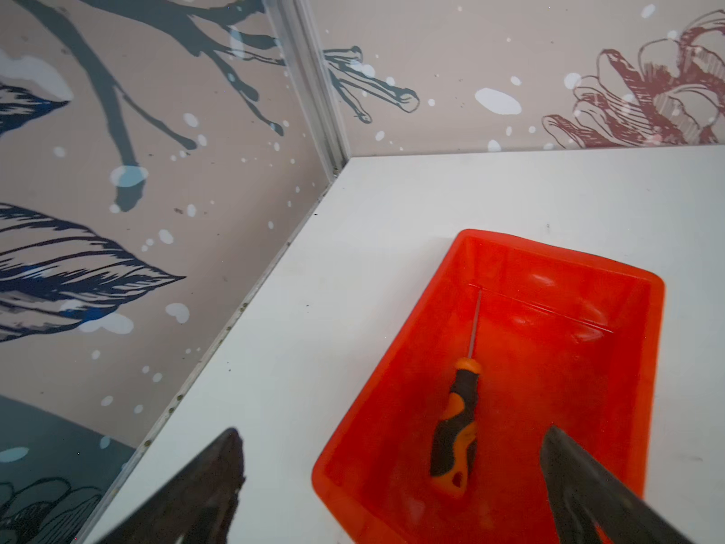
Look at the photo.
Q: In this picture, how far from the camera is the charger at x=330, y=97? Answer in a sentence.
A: I can't see the charger here.
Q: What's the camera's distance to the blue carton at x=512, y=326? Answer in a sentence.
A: I can't spot any blue carton.
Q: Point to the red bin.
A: x=649, y=357
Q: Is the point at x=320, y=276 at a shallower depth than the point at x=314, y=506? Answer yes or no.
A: No
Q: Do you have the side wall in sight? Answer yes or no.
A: Yes
